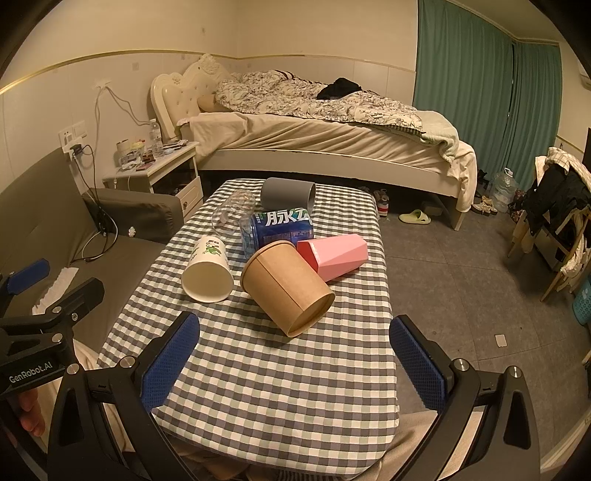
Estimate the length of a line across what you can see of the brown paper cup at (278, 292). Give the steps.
Real size ≈ 7.2 cm
Edge pixels: (261, 308), (310, 266)
Apparent size = sqrt((310 - 261)^2 + (308 - 266)^2) = 65 px
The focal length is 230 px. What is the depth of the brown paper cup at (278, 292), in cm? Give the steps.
Depth = focal length * real size / apparent size = 230 * 7.2 / 65 = 25.5 cm
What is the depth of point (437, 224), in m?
1.394
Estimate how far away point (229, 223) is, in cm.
44.3
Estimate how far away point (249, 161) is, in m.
1.285
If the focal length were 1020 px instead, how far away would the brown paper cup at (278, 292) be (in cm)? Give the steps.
Depth = focal length * real size / apparent size = 1020 * 7.2 / 65 = 113.0 cm
